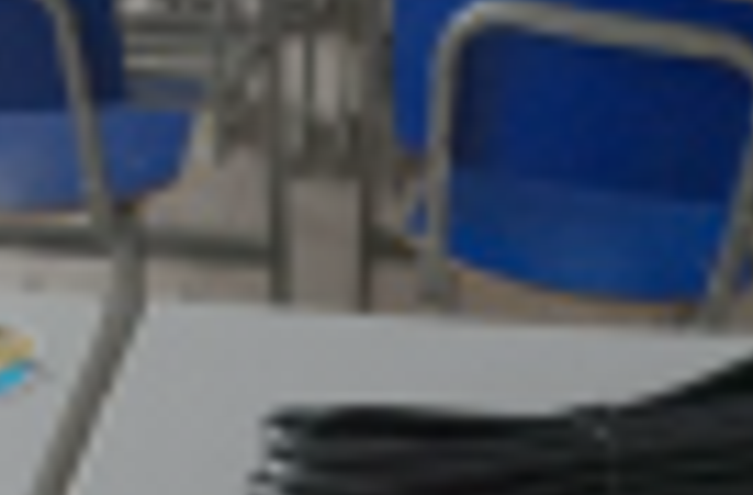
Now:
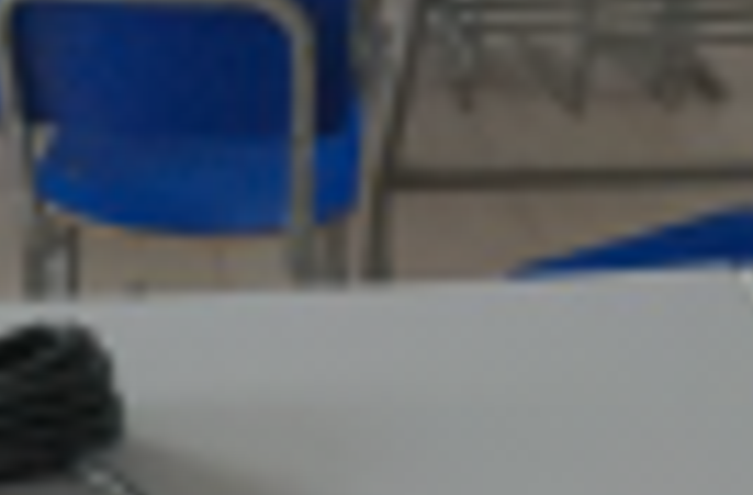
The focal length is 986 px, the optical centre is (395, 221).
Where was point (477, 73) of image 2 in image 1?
out of view
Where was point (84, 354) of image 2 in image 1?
out of view
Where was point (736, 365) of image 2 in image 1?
out of view
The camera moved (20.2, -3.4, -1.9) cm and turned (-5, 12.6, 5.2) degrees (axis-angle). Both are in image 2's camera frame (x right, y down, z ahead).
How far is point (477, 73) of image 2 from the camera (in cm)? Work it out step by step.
Same point in image 1: out of view, so can't triangulate
Depth by eye: about 247.8 cm
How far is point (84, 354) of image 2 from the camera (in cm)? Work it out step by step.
Same point in image 1: out of view, so can't triangulate
Depth by eye: about 35.1 cm
